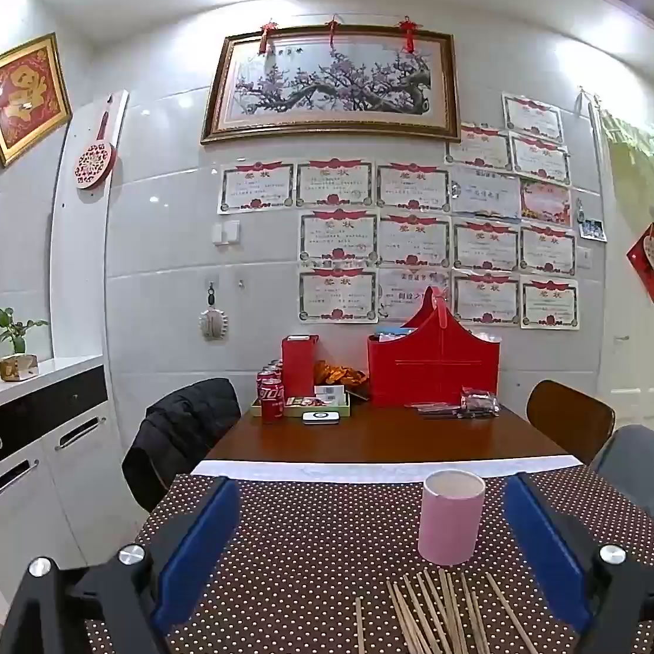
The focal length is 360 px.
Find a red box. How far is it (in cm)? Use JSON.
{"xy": [427, 365], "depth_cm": 110.7}
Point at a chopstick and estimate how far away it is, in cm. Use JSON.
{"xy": [492, 581], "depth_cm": 39.1}
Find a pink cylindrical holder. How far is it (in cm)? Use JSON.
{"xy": [447, 538], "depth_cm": 42.6}
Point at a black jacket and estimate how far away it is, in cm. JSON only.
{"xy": [191, 418], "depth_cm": 83.5}
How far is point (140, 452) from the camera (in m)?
0.632
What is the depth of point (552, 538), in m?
0.083
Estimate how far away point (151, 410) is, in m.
0.786
